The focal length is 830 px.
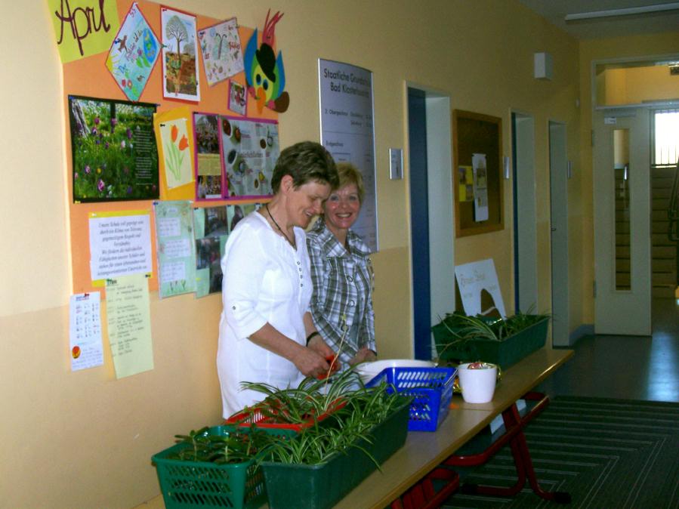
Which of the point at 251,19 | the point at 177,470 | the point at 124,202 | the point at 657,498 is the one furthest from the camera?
the point at 657,498

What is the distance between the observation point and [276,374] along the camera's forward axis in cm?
288

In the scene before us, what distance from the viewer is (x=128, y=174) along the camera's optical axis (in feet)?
8.48

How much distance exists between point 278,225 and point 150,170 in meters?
0.49

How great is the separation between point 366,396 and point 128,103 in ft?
3.84

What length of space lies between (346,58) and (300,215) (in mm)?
1346

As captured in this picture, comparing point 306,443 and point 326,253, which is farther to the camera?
point 326,253

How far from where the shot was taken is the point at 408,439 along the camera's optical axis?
2.61 metres

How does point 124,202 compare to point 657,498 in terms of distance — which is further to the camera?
point 657,498

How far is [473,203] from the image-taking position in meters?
5.82

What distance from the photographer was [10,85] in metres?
2.20

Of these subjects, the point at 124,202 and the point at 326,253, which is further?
the point at 326,253

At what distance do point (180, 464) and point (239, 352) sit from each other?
0.84 meters

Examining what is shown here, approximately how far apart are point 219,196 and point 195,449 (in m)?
1.20

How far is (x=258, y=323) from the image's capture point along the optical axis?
2715 mm

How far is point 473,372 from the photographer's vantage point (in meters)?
3.03

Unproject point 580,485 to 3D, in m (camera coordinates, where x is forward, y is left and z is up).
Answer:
(4.55, -1.33, -1.27)

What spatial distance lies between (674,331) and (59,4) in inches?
337

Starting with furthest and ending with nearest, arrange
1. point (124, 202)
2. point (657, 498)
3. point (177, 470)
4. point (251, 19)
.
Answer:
point (657, 498) > point (251, 19) > point (124, 202) > point (177, 470)

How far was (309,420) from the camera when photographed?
2.29m

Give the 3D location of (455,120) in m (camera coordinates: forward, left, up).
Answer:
(5.46, -0.76, 0.89)

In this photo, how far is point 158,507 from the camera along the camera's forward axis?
2.14 meters

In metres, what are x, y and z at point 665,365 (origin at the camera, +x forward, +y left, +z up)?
(7.55, -2.97, -1.01)
